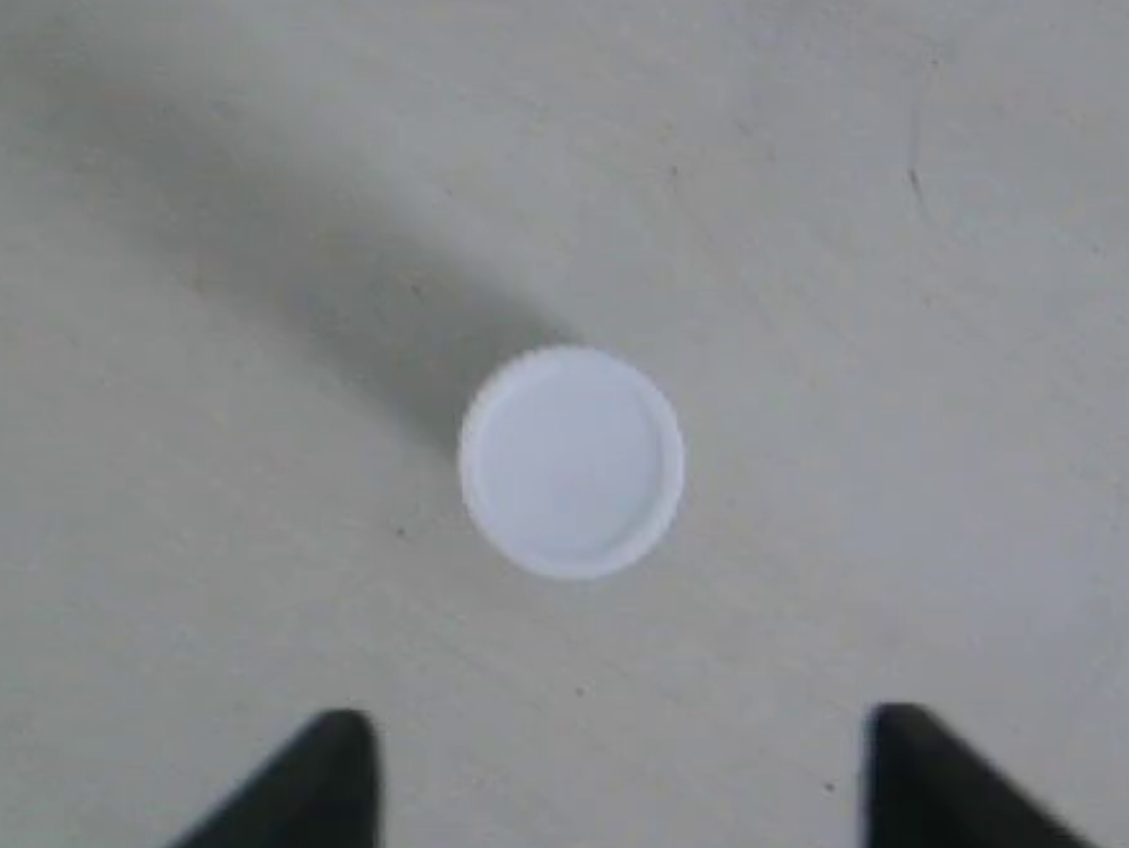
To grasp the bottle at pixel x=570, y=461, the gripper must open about 3.6cm.
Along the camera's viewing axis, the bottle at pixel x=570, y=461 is 19.8cm out.
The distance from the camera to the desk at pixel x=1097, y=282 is 26.6cm.
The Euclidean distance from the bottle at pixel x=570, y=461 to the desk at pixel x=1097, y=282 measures 13.3cm.
